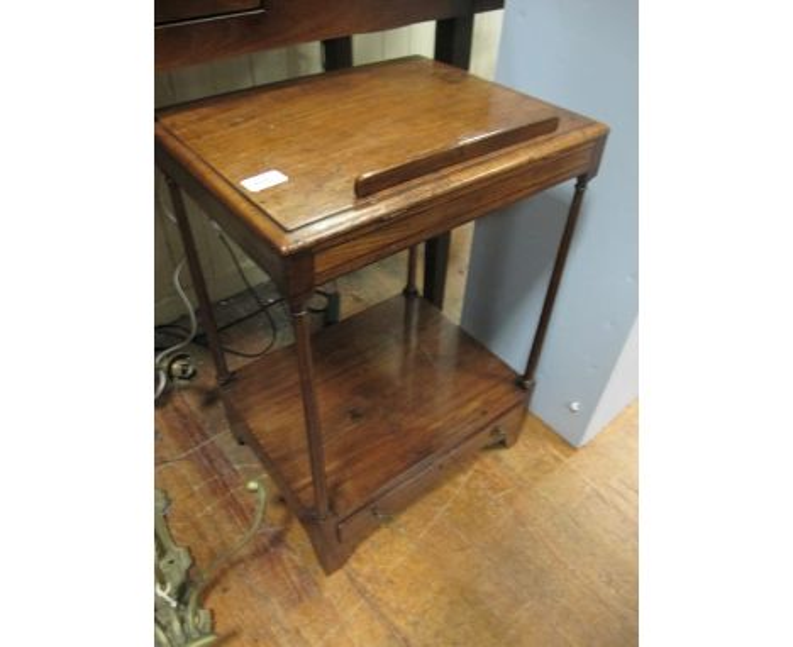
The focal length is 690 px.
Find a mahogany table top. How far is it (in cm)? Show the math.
Pixel: (360, 146)
Opposite edges: (170, 156), (604, 126)
Apparent size = sqrt((604 - 170)**2 + (156 - 126)**2) = 435 px
Physical size ~ 54.0 cm
Distance = focal length * physical size / apparent size = 690 * 54.0 / 435 = 85.7 cm
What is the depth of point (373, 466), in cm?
112.3
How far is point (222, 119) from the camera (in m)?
0.892
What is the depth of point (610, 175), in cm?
103.9
